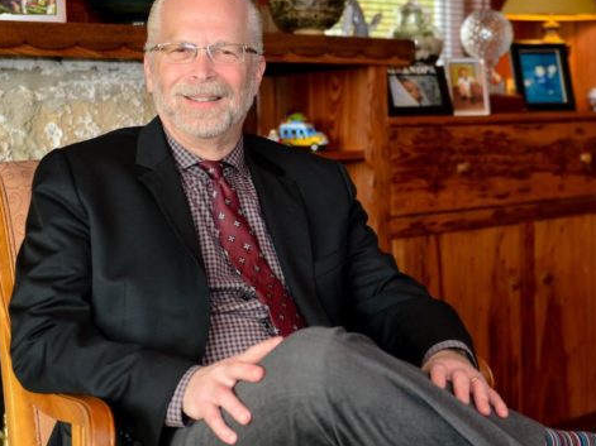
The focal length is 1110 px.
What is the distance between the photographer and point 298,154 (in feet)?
7.06

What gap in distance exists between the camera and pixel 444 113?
3.26 metres

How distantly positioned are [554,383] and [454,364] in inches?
73.3

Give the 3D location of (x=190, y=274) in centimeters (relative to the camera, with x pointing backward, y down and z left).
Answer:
(-182, 8, 17)

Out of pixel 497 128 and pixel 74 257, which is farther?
pixel 497 128

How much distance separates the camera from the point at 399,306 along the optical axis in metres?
2.02

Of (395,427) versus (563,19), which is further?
(563,19)

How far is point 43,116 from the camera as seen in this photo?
2.51 meters

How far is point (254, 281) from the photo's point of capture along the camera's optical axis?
6.27 ft

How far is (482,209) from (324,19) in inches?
32.4

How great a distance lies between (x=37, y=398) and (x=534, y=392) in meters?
2.06

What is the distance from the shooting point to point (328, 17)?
9.11ft

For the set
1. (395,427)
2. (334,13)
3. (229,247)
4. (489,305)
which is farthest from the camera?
(489,305)

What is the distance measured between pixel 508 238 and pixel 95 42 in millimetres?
1520

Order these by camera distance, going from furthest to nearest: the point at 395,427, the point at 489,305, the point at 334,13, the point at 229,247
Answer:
1. the point at 489,305
2. the point at 334,13
3. the point at 229,247
4. the point at 395,427

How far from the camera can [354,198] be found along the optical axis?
214 centimetres

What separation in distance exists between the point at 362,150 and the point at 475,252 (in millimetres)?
593

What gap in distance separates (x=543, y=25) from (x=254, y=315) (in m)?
2.42

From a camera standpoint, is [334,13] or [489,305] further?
[489,305]

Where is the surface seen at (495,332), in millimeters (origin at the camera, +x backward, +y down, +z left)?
(-3332, 335, -599)

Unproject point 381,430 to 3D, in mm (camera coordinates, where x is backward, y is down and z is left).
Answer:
(-1536, 287, -116)

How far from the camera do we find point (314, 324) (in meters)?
1.94

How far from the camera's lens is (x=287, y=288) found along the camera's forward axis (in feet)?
6.42
